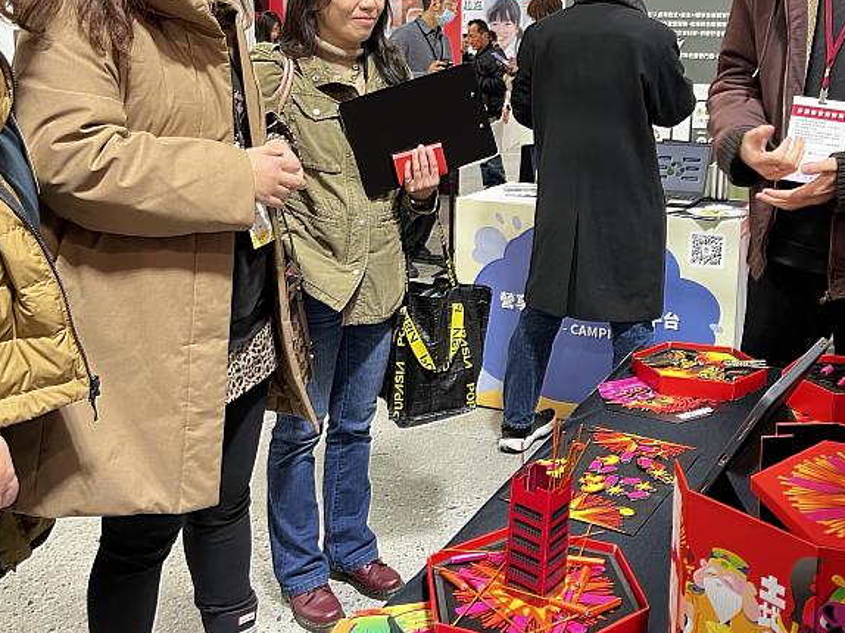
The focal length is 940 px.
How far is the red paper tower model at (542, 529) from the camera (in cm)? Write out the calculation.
Edge pixels: (543, 463), (533, 595)
Actual size: about 12.6 cm
Size in the image = sqrt((543 - 533)^2 + (595 - 463)^2) = 132 px
Depth = focal length * actual size / size in the image = 940 * 12.6 / 132 = 89.7 cm
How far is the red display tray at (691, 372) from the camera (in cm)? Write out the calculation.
Edge pixels: (631, 362), (768, 379)
Actual size: about 21.6 cm
Size in the image = sqrt((768 - 631)^2 + (379 - 362)^2) = 138 px
Depth = focal length * actual size / size in the image = 940 * 21.6 / 138 = 147.1 cm
